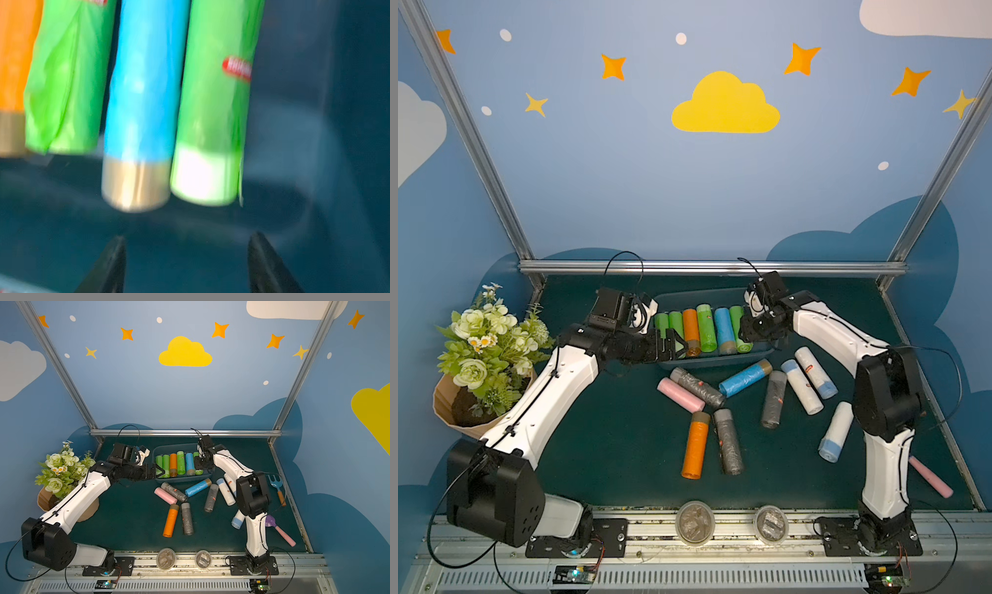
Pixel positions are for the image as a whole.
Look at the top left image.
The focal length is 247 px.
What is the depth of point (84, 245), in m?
0.157
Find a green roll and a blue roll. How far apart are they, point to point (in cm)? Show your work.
Green roll: pixel (217, 65), depth ~ 13.1 cm
Blue roll: pixel (148, 57), depth ~ 13.8 cm
Gap across the image ~ 3.8 cm
Depth gap = 13.8 - 13.1 = 0.7 cm
Straight-line distance = sqrt(gap across the image**2 + depth gap**2) = sqrt(3.8**2 + 0.7**2) = 3.9 cm
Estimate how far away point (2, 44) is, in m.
0.164
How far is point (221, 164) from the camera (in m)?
0.133
